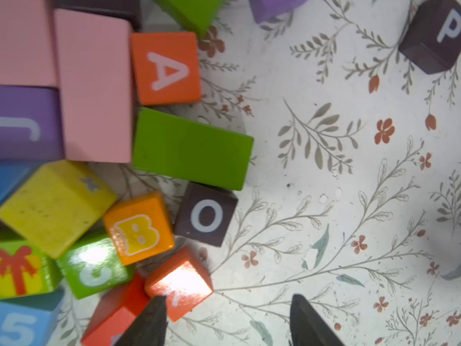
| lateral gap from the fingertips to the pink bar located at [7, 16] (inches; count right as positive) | -3.7 |
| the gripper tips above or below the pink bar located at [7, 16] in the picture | below |
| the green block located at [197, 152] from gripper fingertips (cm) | 7.2 |
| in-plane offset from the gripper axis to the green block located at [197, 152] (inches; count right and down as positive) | [-0.8, -1.9] |
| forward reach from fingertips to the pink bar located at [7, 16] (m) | 0.048 |
